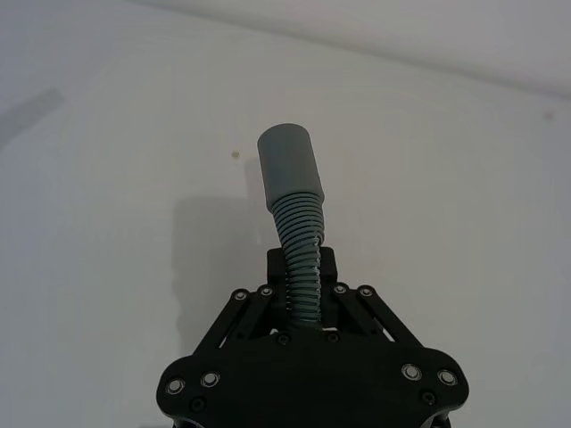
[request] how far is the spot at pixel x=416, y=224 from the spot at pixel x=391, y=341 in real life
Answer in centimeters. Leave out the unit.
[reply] 11.8
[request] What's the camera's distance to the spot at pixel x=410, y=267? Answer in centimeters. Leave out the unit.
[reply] 20.3
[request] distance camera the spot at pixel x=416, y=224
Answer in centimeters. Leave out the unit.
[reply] 21.7
